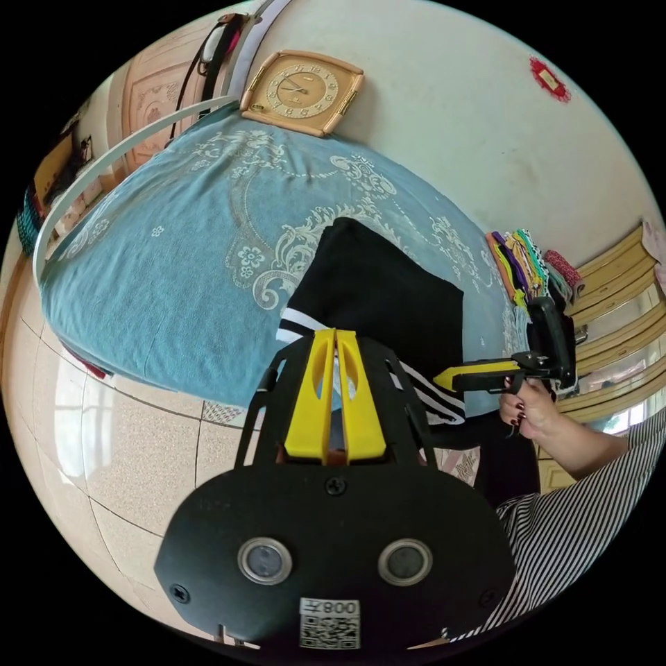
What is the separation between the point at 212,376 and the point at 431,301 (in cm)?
46.0

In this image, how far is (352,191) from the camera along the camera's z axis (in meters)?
0.524

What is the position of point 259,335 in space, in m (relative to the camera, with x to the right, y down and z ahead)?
(-0.117, -0.006, 0.292)

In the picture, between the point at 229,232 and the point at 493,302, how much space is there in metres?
1.040

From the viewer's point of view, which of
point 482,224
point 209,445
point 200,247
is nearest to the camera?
point 200,247

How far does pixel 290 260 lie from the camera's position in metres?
0.354

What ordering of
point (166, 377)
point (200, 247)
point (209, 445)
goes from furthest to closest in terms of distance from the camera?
point (209, 445), point (200, 247), point (166, 377)

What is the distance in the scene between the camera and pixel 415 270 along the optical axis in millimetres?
417

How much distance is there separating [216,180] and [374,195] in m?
0.507

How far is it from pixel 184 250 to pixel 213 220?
0.094 metres

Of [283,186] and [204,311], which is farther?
[283,186]

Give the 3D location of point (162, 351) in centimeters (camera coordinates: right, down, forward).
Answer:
(-25.8, 1.8, 22.3)

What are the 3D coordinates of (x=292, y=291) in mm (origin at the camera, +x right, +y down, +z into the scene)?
(-76, -84, 337)

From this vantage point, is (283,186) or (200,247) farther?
(283,186)

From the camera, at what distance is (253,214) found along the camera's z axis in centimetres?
35.3

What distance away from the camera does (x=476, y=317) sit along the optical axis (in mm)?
606

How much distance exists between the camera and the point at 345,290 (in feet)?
1.024

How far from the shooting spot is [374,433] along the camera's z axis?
0.218 ft

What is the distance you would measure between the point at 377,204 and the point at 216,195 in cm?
48.7

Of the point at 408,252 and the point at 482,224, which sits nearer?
the point at 408,252

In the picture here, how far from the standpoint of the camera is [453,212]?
2.865 ft

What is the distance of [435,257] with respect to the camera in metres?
0.598

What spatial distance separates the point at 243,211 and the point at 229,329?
0.277 m
